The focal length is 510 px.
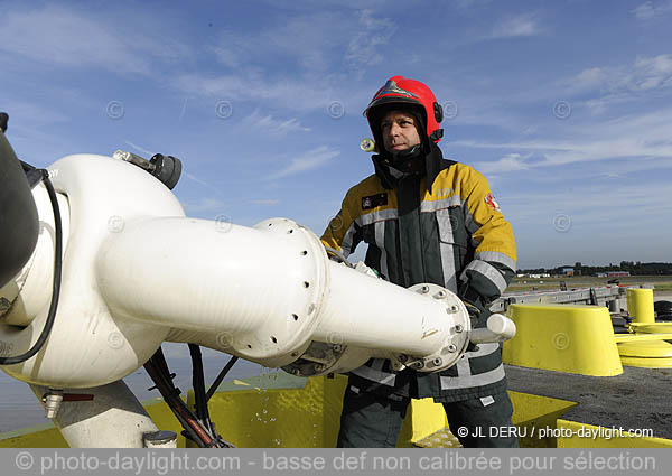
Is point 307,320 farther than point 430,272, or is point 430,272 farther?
point 430,272

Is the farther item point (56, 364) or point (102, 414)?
point (102, 414)

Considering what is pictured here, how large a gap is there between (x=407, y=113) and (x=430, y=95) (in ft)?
0.42

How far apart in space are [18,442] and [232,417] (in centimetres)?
121

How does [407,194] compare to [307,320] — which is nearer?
[307,320]

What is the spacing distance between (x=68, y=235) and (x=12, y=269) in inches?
7.5

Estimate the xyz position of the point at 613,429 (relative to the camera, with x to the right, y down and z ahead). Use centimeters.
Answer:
(113, 78, 208)

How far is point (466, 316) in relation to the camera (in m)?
1.70

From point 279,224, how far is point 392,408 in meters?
1.21

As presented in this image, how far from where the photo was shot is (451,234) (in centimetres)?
209

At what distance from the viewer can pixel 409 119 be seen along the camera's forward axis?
2135 mm

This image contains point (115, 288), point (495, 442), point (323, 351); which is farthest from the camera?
point (495, 442)

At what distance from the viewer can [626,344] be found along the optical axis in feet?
12.8

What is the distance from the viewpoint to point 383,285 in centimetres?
143

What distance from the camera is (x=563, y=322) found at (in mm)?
3570

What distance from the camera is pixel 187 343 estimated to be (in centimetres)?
138

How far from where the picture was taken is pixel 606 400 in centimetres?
271

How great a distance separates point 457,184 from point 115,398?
145cm

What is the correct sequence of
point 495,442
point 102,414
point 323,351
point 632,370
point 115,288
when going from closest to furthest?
point 115,288 < point 102,414 < point 323,351 < point 495,442 < point 632,370

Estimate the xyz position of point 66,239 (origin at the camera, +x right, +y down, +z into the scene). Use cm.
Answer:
(-55, 0, 105)

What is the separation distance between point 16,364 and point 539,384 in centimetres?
289

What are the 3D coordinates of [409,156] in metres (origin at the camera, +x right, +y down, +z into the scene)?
(0.30, -0.34, 2.10)

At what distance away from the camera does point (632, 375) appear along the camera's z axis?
335cm
